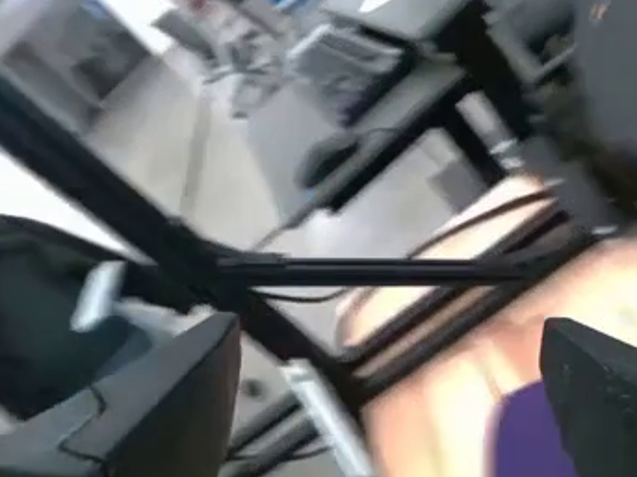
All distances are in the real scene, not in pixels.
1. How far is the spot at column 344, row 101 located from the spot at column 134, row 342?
About 49.8 inches
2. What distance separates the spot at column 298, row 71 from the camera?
About 52.3 inches
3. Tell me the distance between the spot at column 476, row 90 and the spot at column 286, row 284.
About 19.5 inches
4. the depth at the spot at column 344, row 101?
About 40.3 inches
